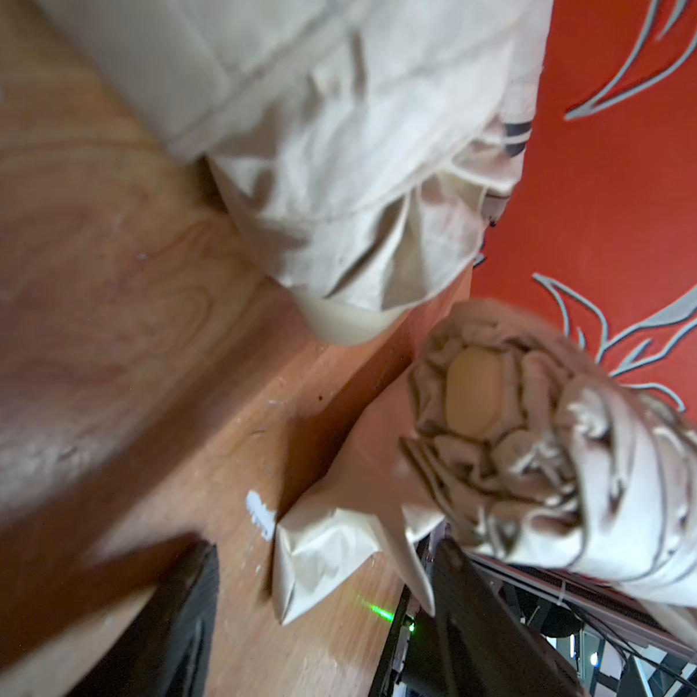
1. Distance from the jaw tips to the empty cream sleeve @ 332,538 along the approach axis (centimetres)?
about 3.2 centimetres
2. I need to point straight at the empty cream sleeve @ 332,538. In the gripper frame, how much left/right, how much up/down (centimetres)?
0.4 centimetres to the right, then 3.6 centimetres down
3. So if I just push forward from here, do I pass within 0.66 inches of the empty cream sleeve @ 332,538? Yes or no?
no
